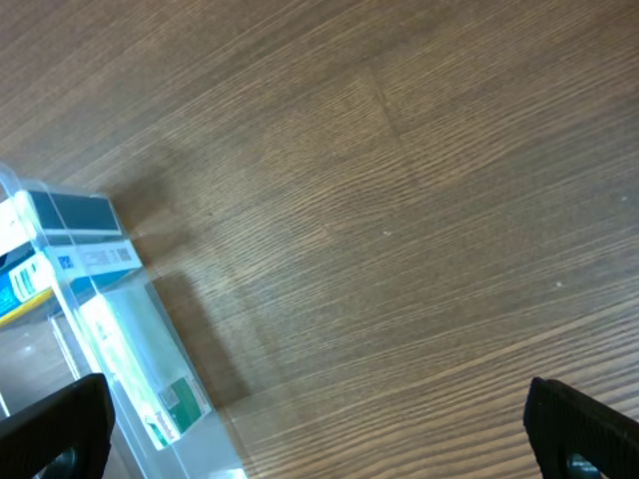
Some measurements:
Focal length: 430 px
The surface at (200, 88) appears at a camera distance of 35 centimetres.
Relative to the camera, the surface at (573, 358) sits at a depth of 29 centimetres.
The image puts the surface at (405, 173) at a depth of 31 centimetres.
